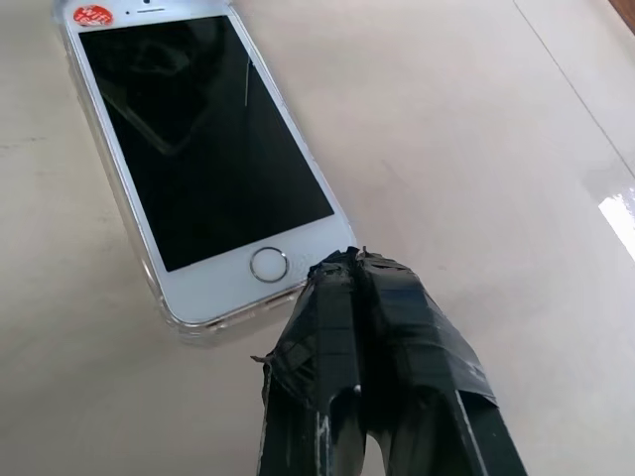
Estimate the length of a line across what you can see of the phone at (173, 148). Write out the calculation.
True span ≈ 6.4 cm
Endpoints: (109, 177), (282, 101)
Span in the image = √((282 - 109)² + (177 - 101)²) = 189 px
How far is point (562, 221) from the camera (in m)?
0.164
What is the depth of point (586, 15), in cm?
23.2
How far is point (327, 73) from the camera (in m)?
0.154
